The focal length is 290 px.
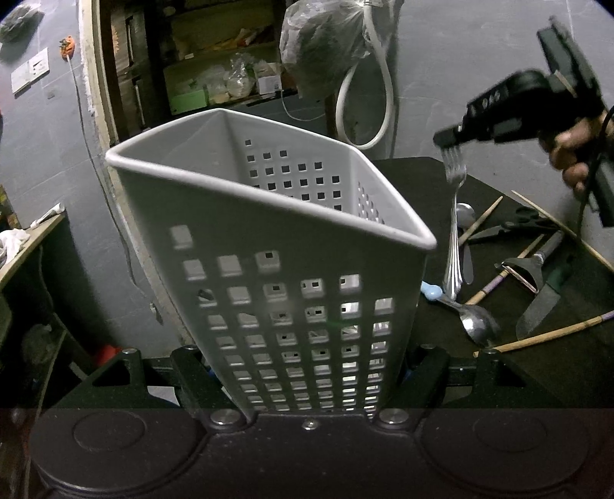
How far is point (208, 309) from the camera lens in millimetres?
92

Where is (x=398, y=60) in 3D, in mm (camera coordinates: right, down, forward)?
(238, -554, 612)

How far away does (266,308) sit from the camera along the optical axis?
92mm

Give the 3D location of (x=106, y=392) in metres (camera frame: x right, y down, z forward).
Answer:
(-0.060, 0.038, 0.062)

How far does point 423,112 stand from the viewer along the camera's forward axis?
1.992 ft

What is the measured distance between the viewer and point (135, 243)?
0.822 metres

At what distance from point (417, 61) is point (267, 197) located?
73.0 centimetres

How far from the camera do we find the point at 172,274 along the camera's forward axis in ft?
0.279

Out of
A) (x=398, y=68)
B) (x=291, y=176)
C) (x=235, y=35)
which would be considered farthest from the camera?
(x=235, y=35)

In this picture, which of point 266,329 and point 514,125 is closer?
point 266,329

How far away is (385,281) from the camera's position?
0.265 feet

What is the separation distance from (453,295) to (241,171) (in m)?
0.208

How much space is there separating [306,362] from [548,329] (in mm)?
237

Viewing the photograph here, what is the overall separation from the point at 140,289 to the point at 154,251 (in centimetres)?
101.4

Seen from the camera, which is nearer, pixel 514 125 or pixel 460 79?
pixel 514 125

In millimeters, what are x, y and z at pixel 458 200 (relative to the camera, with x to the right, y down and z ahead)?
(240, -104, 416)

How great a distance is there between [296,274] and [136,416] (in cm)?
5.9

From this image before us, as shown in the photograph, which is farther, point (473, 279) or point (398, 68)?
point (398, 68)

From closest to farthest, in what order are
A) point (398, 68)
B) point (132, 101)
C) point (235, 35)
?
point (398, 68) → point (132, 101) → point (235, 35)

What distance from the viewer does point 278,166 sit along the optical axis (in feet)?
0.537

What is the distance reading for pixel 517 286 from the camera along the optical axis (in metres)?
0.242

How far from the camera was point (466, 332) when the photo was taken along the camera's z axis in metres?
0.209

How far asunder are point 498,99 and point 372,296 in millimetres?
204
